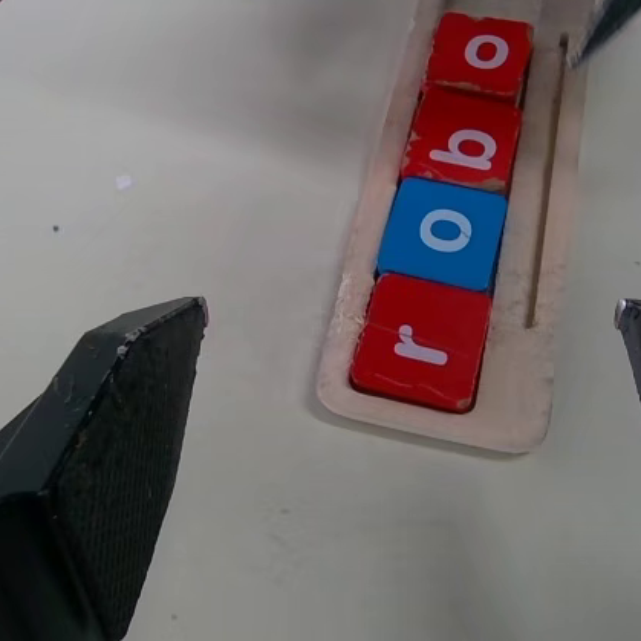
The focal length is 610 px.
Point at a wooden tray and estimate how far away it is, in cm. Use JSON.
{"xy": [508, 418], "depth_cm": 14.7}
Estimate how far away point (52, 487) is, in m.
0.057
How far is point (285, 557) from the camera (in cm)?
13.9
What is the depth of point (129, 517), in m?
0.071
